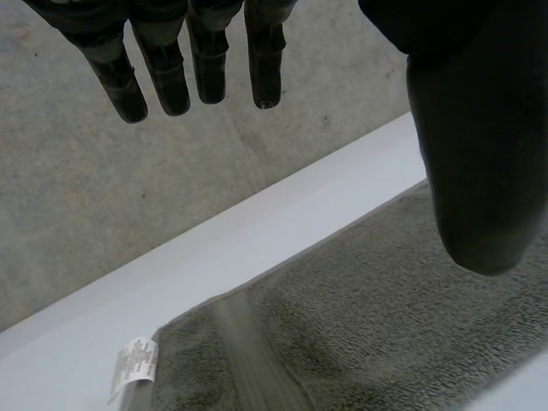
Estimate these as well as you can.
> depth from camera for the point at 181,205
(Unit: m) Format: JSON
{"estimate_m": 0.653}
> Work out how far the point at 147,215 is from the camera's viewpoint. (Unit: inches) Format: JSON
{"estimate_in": 24.9}
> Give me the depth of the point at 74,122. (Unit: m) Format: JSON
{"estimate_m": 0.561}
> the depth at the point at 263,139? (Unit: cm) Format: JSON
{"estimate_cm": 70.0}
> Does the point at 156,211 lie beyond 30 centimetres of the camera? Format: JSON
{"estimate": true}
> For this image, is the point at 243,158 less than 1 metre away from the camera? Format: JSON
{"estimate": true}
